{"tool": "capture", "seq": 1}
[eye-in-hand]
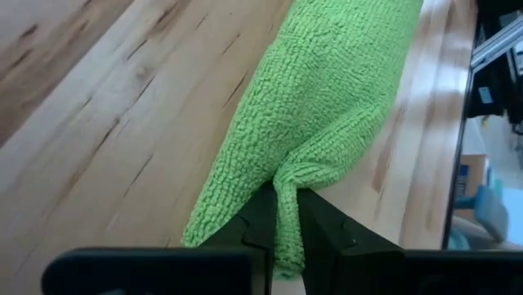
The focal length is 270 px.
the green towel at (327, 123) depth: 11.9 centimeters
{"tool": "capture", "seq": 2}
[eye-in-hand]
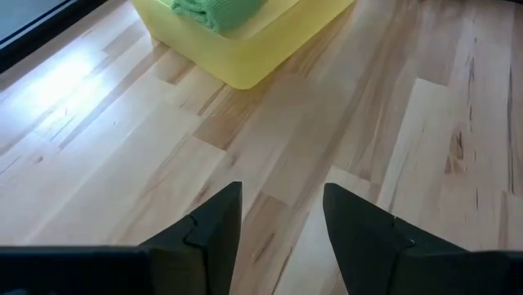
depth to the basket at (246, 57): 23.6 centimeters
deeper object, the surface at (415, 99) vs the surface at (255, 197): the surface at (415, 99)
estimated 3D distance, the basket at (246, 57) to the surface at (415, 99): 17.5 centimeters
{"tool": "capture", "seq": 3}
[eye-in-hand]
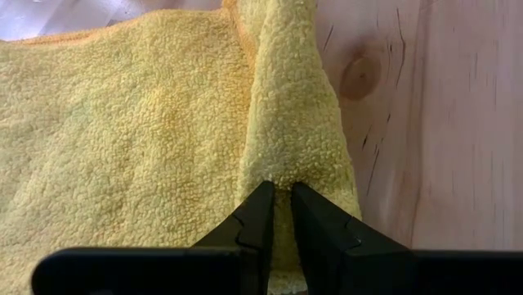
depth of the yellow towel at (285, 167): 10.6 centimeters
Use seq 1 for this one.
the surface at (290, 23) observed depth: 12.2 centimeters
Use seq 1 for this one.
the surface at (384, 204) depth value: 18.5 centimeters
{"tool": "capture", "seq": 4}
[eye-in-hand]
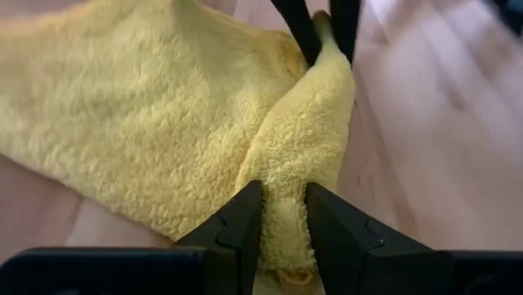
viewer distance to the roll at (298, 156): 11.0 centimeters
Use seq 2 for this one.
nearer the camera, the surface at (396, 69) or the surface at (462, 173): the surface at (462, 173)
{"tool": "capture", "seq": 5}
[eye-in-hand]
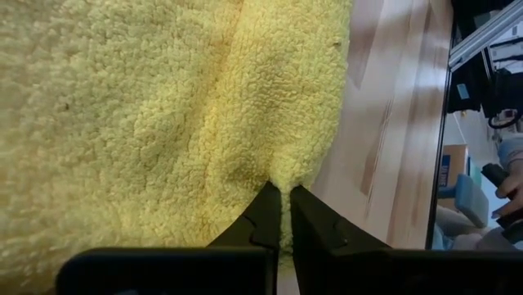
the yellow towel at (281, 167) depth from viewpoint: 10.6 centimeters
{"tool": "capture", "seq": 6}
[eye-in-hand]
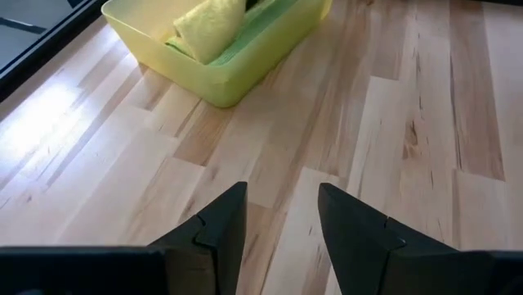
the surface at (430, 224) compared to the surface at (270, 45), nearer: the surface at (430, 224)
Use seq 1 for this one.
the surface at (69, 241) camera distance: 6.9 centimeters
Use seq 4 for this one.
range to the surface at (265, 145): 11.4 centimeters
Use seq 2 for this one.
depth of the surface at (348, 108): 26.2 centimeters
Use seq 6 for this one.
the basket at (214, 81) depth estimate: 25.1 centimeters
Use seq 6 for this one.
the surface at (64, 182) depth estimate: 25.5 centimeters
